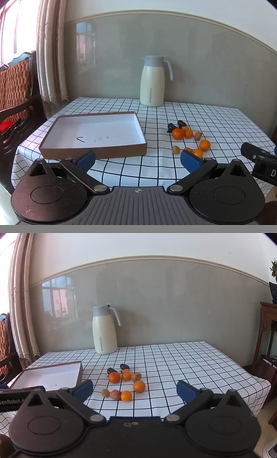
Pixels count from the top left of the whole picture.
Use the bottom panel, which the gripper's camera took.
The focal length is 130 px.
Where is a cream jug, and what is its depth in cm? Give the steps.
Position in the image: (104, 331)
Edge pixels: (106, 305), (108, 354)
Apparent size = √((108 − 106)² + (354 − 305)²) = 49 px
Actual size ≈ 26.8 cm
Distance from the camera = focal length × actual size ÷ apparent size = 130 × 26.8 ÷ 49 = 71.1 cm
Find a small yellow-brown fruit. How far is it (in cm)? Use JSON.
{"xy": [105, 392], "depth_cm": 37.0}
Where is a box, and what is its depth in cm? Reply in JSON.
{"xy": [79, 376], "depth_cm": 43.2}
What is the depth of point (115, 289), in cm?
70.1
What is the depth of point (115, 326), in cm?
77.2
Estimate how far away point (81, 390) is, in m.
0.103
